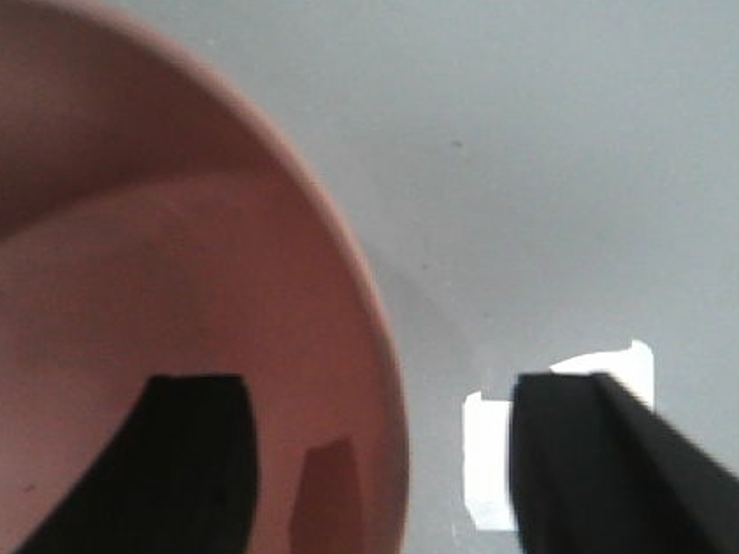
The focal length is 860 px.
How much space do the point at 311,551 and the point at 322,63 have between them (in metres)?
0.10

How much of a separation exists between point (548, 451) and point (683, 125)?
0.11 meters

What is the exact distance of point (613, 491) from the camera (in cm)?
9.0

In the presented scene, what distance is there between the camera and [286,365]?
186 millimetres

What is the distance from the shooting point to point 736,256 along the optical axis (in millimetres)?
184

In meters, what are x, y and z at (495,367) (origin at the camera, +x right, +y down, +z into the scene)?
(0.027, 0.019, 0.189)

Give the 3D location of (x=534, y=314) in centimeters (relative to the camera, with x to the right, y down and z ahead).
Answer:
(3.5, 0.8, 18.7)

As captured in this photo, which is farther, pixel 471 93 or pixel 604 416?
pixel 471 93

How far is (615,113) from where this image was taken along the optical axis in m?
0.18

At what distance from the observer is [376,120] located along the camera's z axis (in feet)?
0.60

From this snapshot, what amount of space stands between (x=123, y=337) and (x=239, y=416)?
93 millimetres

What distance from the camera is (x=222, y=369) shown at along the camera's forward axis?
0.613 feet

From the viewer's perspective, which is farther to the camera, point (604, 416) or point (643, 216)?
point (643, 216)

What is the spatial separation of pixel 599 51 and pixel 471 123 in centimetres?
3.0

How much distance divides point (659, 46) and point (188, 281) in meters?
0.11

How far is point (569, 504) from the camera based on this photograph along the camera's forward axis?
88 mm

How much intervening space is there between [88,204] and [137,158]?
1.5 centimetres

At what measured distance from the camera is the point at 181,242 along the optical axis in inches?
7.24

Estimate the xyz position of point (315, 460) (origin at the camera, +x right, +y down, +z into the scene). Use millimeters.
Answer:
(-12, 39, 188)

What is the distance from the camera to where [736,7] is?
17.6 centimetres

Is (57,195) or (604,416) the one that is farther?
(57,195)
